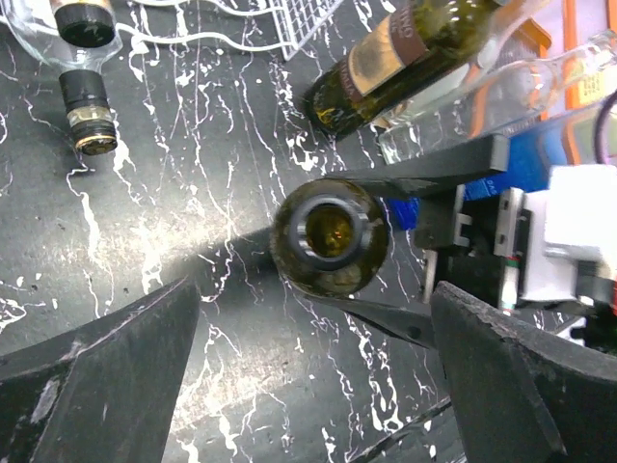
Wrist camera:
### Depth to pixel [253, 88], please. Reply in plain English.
By my estimate, pixel [253, 88] is 0.45 meters from the camera.

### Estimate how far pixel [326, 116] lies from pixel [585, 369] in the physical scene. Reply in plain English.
The segment joining pixel [585, 369] and pixel [326, 116] has a length of 0.42 meters.

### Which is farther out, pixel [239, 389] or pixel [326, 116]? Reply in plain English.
Looking at pixel [239, 389] and pixel [326, 116], the one further back is pixel [326, 116].

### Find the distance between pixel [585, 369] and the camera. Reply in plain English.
The picture puts pixel [585, 369] at a depth of 0.07 meters.

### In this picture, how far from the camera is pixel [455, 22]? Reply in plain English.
Pixel [455, 22] appears at a camera distance of 0.32 meters.

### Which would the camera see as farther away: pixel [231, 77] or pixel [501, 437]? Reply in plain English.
When pixel [231, 77] and pixel [501, 437] are compared by camera distance, the farther is pixel [231, 77].

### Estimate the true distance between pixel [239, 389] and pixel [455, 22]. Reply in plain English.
Pixel [455, 22] lies at a distance from pixel [239, 389] of about 0.36 meters.

